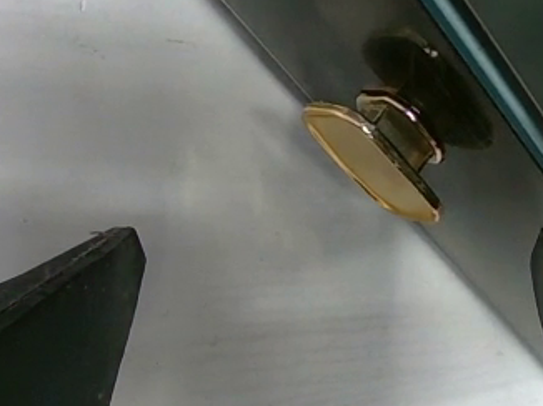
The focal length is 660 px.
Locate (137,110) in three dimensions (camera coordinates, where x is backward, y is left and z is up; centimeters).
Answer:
(-16.8, 3.3, 2.3)

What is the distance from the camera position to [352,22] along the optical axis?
12.5cm

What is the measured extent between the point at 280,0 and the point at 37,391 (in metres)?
0.089

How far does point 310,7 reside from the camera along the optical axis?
0.438 feet

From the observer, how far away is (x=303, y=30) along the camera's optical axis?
14.5 centimetres

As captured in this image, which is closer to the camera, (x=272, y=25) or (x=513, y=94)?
(x=513, y=94)

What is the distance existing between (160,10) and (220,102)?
0.028m

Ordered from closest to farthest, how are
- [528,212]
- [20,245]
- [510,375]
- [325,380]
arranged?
1. [528,212]
2. [20,245]
3. [325,380]
4. [510,375]

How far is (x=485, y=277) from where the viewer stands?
205mm

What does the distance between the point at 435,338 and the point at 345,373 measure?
3.6cm

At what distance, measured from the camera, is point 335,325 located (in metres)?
0.204

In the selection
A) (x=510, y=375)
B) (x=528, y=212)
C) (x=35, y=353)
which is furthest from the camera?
(x=510, y=375)

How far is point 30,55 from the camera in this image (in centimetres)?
15.5

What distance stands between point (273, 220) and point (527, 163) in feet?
0.272

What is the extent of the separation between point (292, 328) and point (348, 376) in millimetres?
28

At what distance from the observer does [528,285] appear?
0.181m

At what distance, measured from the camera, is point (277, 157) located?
0.186 metres

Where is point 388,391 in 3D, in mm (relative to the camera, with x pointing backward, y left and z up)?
(-218, -39, -62)

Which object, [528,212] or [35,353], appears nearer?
[35,353]

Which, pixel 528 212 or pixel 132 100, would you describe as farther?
pixel 132 100

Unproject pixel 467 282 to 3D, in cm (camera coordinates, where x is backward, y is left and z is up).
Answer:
(-22.5, -6.8, -2.7)

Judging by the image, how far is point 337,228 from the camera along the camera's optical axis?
0.199m
